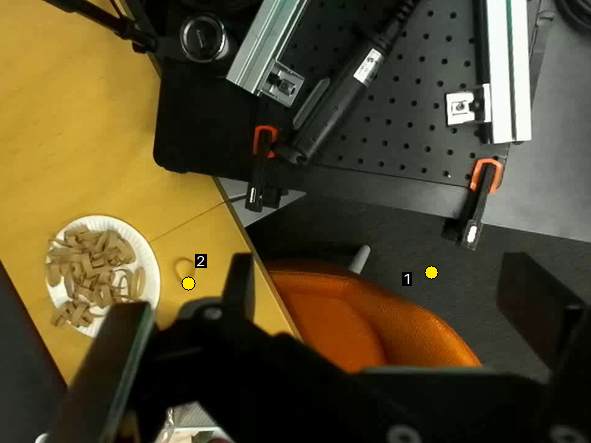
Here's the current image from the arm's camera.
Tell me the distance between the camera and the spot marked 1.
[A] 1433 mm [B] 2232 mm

A

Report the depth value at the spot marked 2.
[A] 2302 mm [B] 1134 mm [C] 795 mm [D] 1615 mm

C

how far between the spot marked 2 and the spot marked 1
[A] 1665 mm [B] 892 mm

B

